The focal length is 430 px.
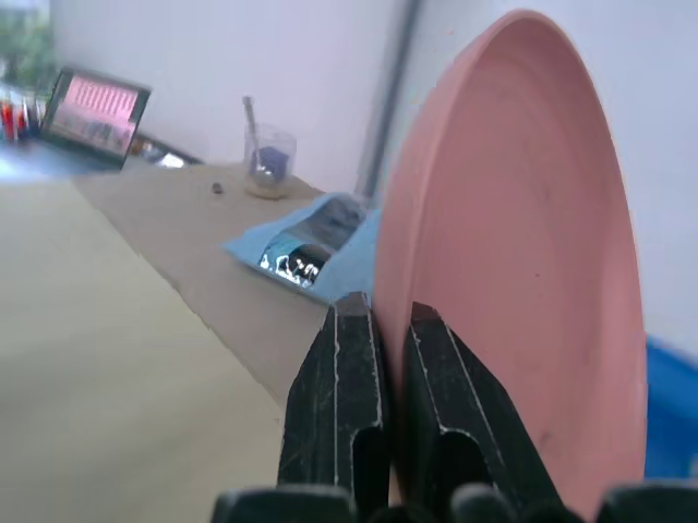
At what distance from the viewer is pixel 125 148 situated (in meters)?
1.13

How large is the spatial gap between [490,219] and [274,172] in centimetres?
65.1

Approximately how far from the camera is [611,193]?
0.19m

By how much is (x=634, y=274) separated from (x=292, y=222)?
17.29 inches

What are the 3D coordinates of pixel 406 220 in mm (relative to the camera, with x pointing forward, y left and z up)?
(77, -12, 7)

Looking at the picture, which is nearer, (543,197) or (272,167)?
(543,197)

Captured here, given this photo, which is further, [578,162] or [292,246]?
[292,246]

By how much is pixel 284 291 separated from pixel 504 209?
40.2 cm

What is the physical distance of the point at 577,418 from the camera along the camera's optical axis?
18.0cm

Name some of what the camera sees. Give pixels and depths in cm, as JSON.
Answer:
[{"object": "pink plate", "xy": [524, 274], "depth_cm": 16.0}]

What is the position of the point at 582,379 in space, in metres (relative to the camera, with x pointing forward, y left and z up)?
(0.188, -0.108, -0.052)

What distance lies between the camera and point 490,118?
0.445 feet

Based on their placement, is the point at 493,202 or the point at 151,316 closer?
the point at 493,202

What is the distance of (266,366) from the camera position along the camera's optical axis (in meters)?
0.41

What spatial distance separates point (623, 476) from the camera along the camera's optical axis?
0.17m

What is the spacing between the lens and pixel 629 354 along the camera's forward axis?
0.638 feet

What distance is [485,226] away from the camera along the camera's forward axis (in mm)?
139

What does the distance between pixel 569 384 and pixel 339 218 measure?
17.90 inches
